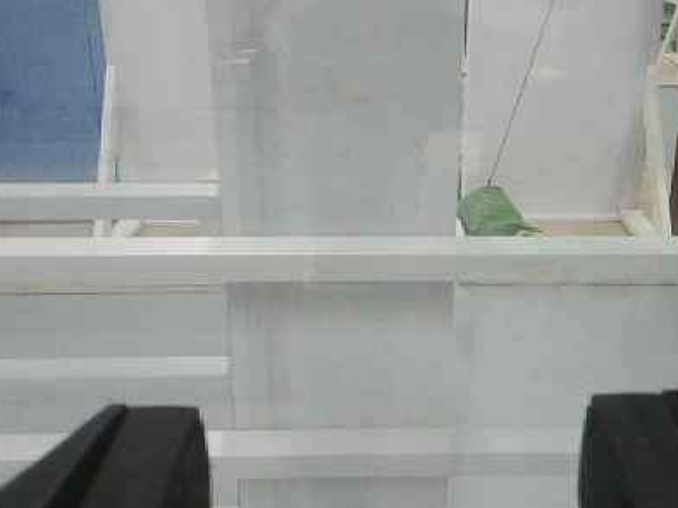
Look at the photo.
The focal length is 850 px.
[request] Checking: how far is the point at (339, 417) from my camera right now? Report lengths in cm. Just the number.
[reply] 32.6
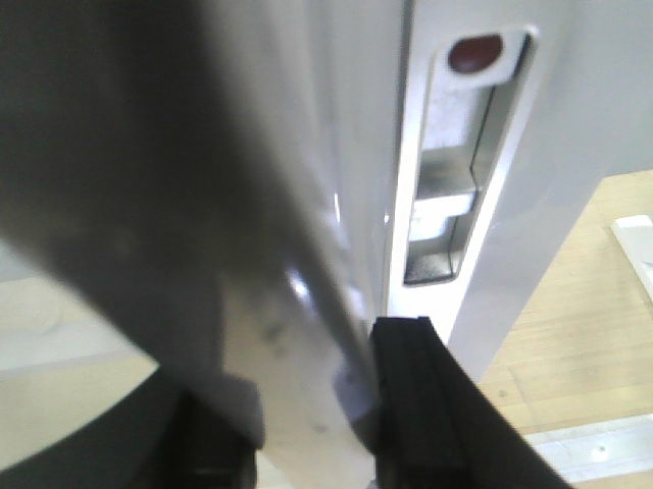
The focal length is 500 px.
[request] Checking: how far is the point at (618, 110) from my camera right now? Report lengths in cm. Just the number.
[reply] 10.7
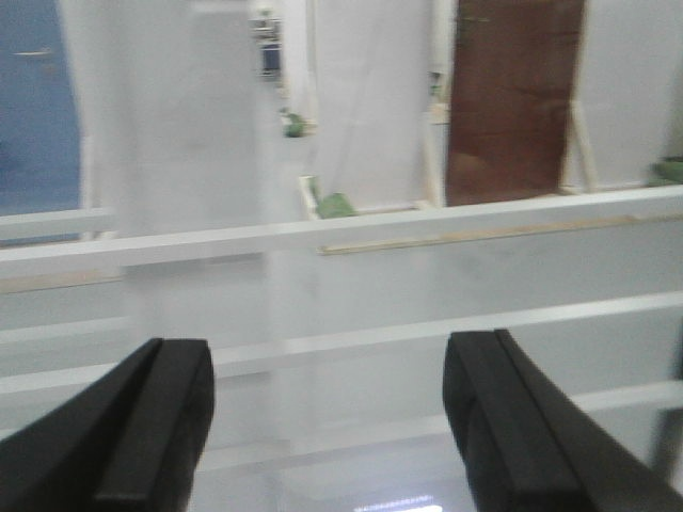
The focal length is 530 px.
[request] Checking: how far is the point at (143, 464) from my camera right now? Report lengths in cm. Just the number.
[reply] 7.9
